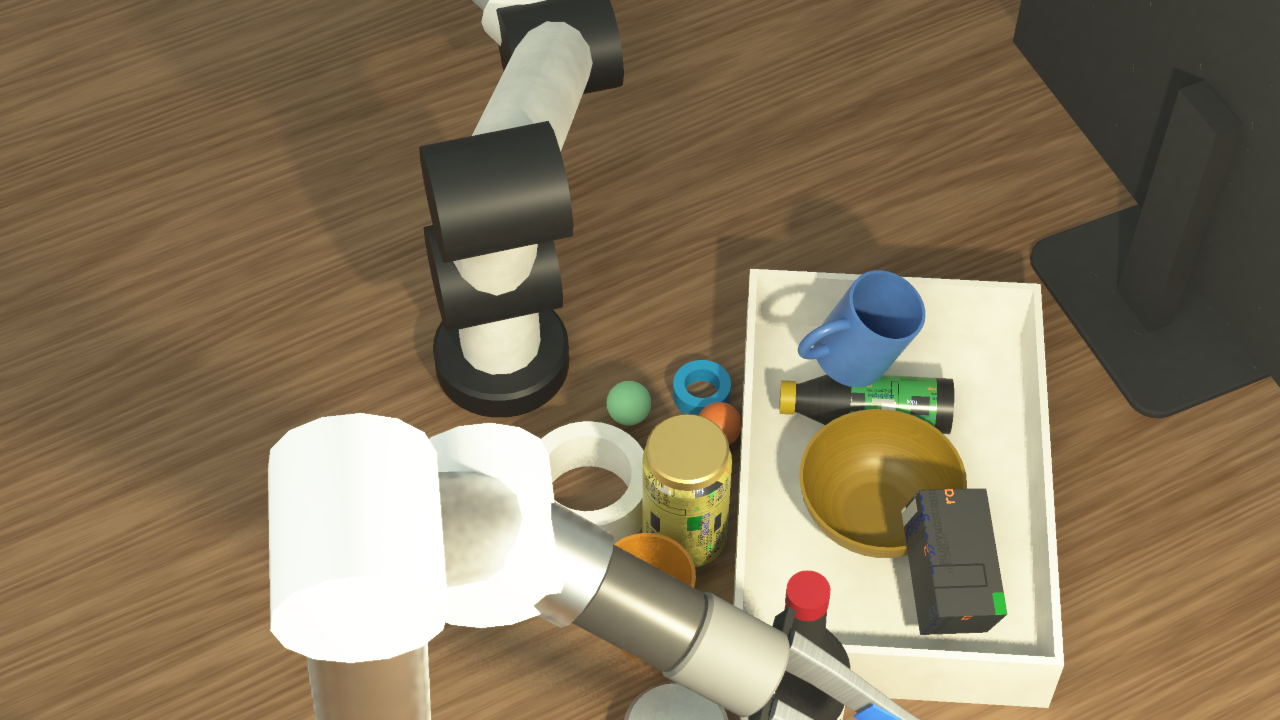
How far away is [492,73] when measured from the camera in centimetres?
205.3

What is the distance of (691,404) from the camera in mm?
1790

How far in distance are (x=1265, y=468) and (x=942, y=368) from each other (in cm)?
29.6

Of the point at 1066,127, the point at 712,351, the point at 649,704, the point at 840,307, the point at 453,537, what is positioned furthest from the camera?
the point at 1066,127

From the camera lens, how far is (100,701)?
1.642 metres

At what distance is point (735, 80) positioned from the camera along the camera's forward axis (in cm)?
204.7

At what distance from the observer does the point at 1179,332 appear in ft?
6.059

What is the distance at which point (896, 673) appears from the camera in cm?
160.6

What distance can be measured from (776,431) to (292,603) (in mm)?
904

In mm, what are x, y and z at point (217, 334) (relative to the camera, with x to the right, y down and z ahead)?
(-391, -24, 1860)

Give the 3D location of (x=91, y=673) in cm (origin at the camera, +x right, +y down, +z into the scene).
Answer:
(-45.2, 25.9, 165.7)

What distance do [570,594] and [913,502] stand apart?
52.7cm

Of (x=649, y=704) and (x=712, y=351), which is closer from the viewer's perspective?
(x=649, y=704)

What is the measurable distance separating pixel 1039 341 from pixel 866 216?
0.836ft

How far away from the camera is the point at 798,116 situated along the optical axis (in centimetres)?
201.8

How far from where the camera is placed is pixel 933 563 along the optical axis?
5.241 ft

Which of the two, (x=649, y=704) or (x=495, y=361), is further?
(x=495, y=361)
